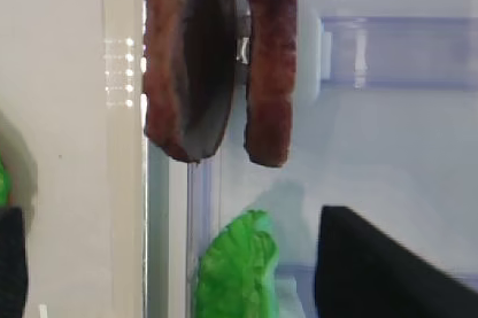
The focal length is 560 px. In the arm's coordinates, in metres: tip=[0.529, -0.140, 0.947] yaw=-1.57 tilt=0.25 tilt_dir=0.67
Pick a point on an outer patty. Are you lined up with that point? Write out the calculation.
Outer patty: pixel (190, 37)
Spot straight below the gripper: (210, 142)
Offset right in the image ≈ -0.006 m
Offset up in the image ≈ 0.043 m
Image right, in the arm's axes = (cos(yaw), sin(yaw)) = (cos(-1.57), sin(-1.57)) = (0.001, -1.000)
Image up, in the arm's axes = (-sin(yaw), cos(yaw)) = (1.000, 0.001)
Move = offset right × image right + offset up × image up = -0.006 × (0.001, -1.000) + 0.043 × (1.000, 0.001) = (0.043, 0.006) m
Goal = tip + move = (0.529, -0.140) + (0.043, 0.006) = (0.572, -0.134) m
Distance to move = √(0.043² + 0.006²) = 0.043 m
Lined up (within 0.02 m)? 0.043 ≥ 0.02, so no
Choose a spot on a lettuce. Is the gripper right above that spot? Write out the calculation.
Lettuce: pixel (236, 305)
Spot straight below the gripper: (210, 142)
Offset right in the image ≈ 0.011 m
Offset up in the image ≈ -0.092 m
Image right, in the arm's axes = (cos(yaw), sin(yaw)) = (cos(-1.57), sin(-1.57)) = (0.001, -1.000)
Image up, in the arm's axes = (-sin(yaw), cos(yaw)) = (1.000, 0.001)
Move = offset right × image right + offset up × image up = 0.011 × (0.001, -1.000) + (-0.092) × (1.000, 0.001) = (-0.092, -0.011) m
Goal = tip + move = (0.529, -0.140) + (-0.092, -0.011) = (0.437, -0.151) m
Distance to move = √((-0.092)² + (-0.011)²) = 0.093 m
Lined up (within 0.02 m)? 0.093 ≥ 0.02, so no
